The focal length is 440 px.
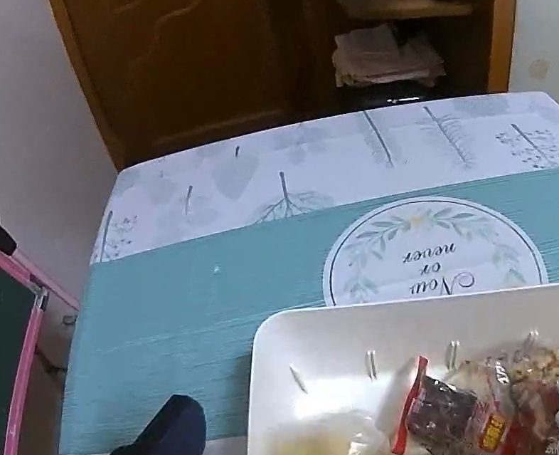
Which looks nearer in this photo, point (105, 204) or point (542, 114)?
point (542, 114)

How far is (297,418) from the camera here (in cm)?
28.8

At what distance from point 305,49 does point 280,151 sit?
1028mm

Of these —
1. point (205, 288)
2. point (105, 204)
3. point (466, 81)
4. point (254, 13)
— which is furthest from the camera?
point (105, 204)

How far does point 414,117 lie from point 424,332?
37.4cm

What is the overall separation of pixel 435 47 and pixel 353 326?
111.1 centimetres

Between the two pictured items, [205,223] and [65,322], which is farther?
[65,322]

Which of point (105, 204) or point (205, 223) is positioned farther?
point (105, 204)

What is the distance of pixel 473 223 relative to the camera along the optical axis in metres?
0.395

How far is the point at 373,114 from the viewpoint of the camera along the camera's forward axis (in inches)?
22.94

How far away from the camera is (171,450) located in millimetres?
89

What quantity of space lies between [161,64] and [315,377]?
4.633 feet

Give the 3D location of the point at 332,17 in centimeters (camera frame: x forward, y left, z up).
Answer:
(133.6, -14.1, 70.1)

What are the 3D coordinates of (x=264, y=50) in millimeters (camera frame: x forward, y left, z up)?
(1439, 75, 612)

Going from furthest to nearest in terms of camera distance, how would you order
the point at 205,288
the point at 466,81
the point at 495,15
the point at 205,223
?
1. the point at 466,81
2. the point at 495,15
3. the point at 205,223
4. the point at 205,288

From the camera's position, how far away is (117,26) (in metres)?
1.335

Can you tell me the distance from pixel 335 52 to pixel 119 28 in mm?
754

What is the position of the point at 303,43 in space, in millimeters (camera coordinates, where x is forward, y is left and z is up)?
(1426, -55, 635)

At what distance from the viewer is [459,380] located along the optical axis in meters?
0.270

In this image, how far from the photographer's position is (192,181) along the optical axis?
553 mm

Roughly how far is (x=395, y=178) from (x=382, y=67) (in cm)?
77.2

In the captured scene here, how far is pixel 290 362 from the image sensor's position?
0.931 ft

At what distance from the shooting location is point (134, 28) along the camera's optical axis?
1348mm
